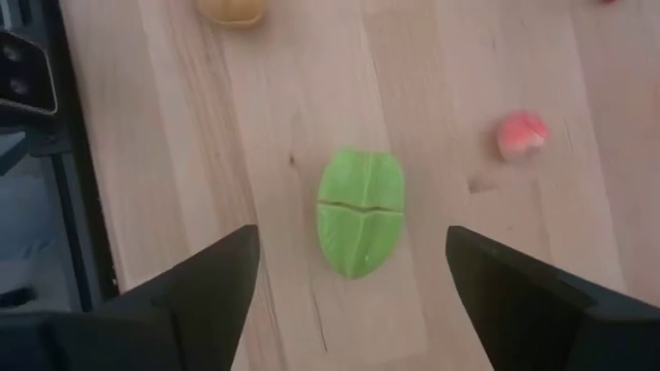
Can you confirm the jaws are lined up with the green ridged fruit near (359, 210) to within 0.01 m? Answer yes or no.
No.

